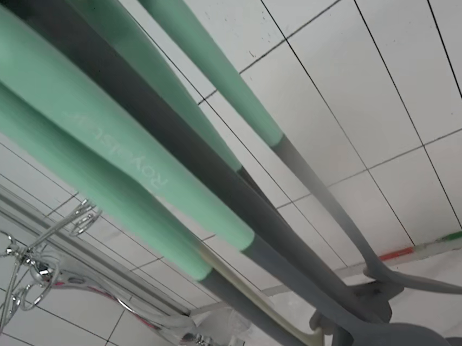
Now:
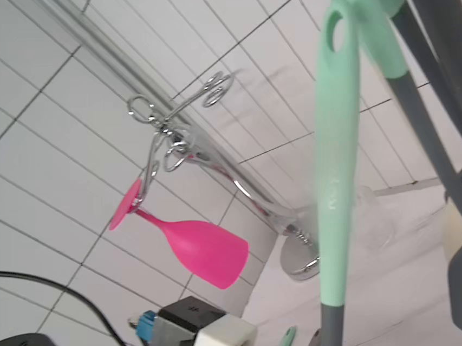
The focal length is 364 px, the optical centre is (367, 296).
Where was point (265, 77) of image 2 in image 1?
hidden
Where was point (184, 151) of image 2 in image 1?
[50, 280]
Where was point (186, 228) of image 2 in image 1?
out of view
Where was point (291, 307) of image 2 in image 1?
out of view
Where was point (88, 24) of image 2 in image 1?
out of view
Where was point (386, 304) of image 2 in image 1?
out of view
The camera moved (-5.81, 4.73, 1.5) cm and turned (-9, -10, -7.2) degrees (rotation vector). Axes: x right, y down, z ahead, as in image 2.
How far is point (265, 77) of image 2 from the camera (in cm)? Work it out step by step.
Same point in image 1: hidden, so can't triangulate
Estimated depth ~ 58.3 cm
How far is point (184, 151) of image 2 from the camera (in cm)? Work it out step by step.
Same point in image 1: (50, 280)
Lens distortion: small, but non-square pixels can throw off triangulation
Estimated depth ~ 52.5 cm
